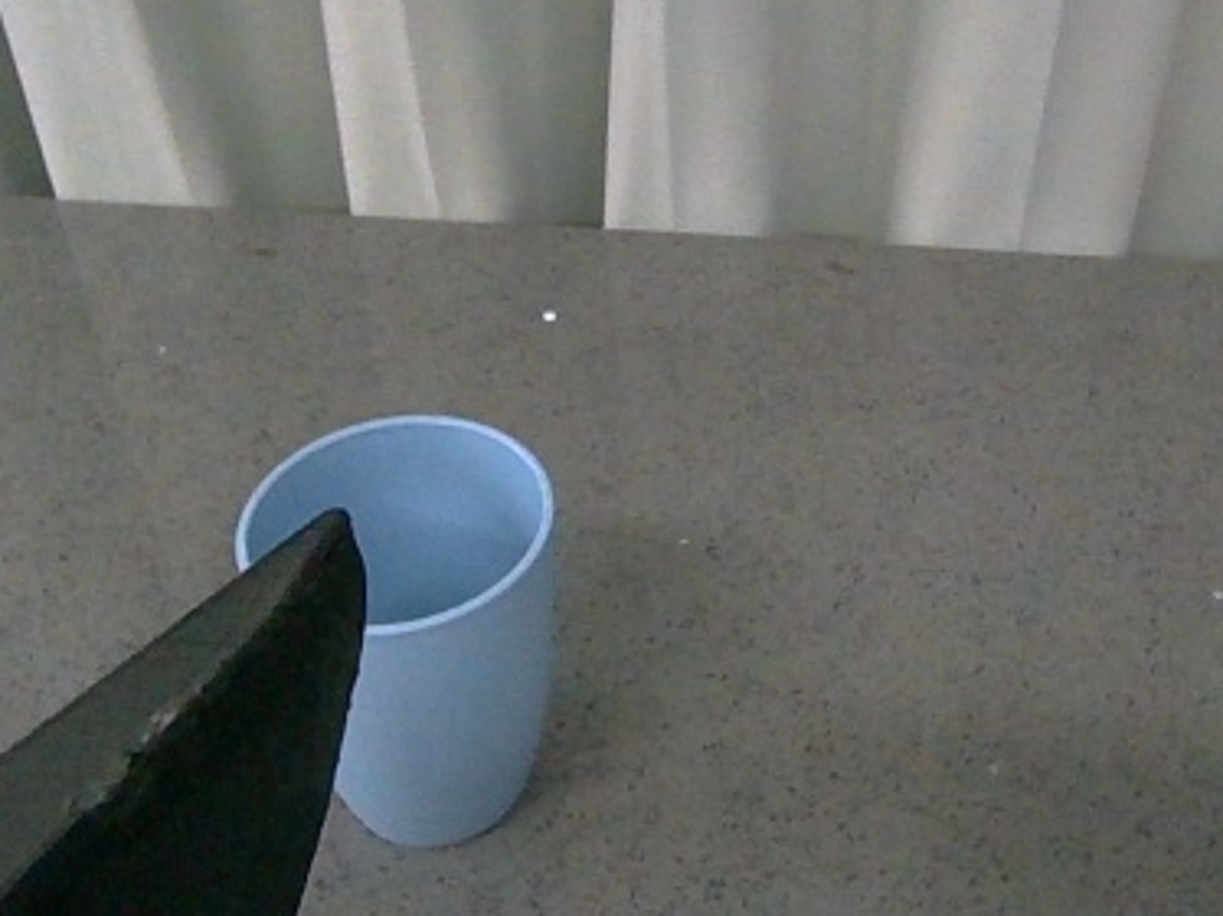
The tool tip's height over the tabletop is 26.1 cm.
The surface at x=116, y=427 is 0.0 cm above the tabletop.
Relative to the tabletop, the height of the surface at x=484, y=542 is 6.5 cm.
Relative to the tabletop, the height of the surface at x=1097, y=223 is 1.9 cm.
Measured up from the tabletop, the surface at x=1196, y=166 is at 4.4 cm.
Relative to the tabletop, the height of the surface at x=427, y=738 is 6.0 cm.
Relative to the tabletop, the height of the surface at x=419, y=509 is 7.5 cm.
